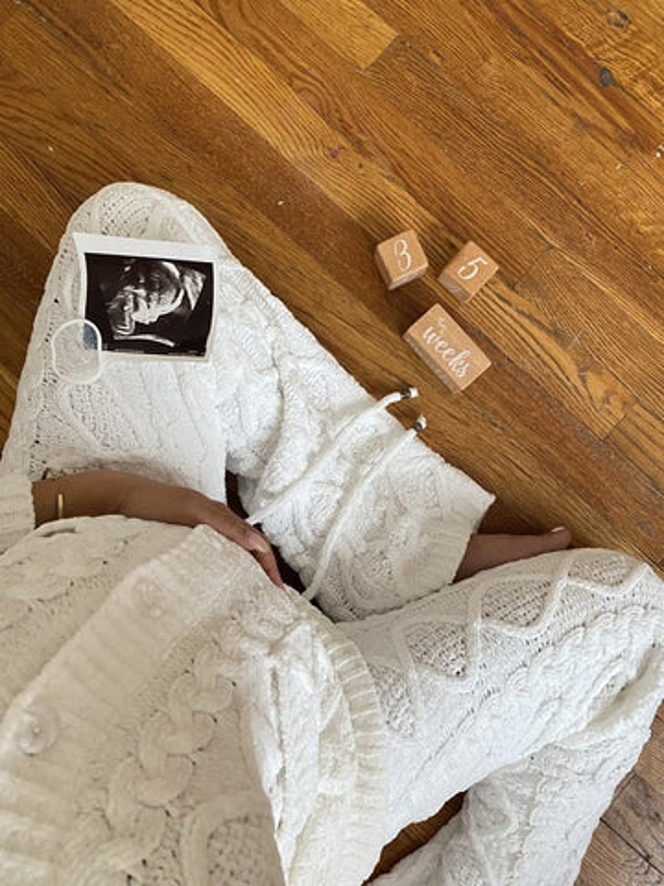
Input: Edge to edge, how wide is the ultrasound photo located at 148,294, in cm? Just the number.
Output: 9.9
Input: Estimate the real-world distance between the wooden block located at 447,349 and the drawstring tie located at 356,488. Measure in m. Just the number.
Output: 0.147
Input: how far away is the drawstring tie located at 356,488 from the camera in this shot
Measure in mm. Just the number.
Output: 1047
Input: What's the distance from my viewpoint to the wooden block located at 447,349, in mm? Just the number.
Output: 1080
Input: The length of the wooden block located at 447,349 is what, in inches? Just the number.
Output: 2.8
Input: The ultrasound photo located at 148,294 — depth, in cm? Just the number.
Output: 101.6
